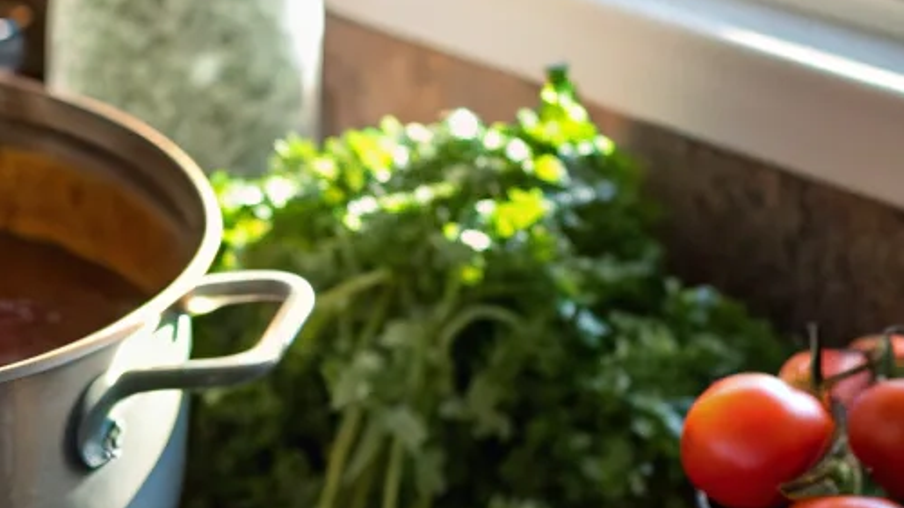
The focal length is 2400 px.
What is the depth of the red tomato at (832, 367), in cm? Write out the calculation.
Edges: (779, 377), (872, 374)
Physical size ≈ 4.9 cm
Size in the image = √((872 - 779)² + (377 - 374)²) = 93 px
Distance = focal length · physical size / size in the image = 2400 · 4.9 / 93 = 126.5 cm
